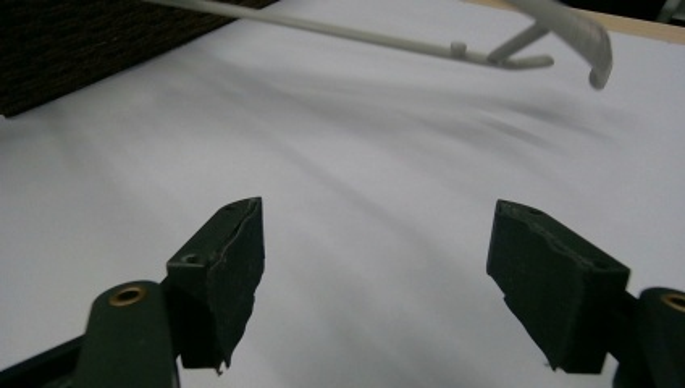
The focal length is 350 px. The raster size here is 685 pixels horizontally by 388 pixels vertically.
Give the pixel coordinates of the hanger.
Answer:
(388, 37)

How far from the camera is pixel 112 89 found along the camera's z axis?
34.2 centimetres

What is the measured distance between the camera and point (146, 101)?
12.71 inches

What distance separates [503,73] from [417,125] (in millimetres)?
105

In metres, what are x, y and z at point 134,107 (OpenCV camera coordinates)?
(-0.188, -0.078, 0.317)

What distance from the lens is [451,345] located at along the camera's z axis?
0.519 ft

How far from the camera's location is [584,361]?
0.232 feet

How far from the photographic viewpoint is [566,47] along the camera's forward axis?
321mm

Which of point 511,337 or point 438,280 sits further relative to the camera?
point 438,280

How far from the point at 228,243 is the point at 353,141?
195mm

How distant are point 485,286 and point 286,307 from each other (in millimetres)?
100

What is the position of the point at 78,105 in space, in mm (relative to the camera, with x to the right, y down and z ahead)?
(-247, -82, 327)

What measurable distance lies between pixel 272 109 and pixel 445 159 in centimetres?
14.9

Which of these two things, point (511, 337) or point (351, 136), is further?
point (351, 136)

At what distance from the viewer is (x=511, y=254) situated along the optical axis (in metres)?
0.090

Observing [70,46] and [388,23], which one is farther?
[388,23]

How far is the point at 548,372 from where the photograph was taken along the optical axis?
147mm

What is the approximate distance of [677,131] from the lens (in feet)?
0.773
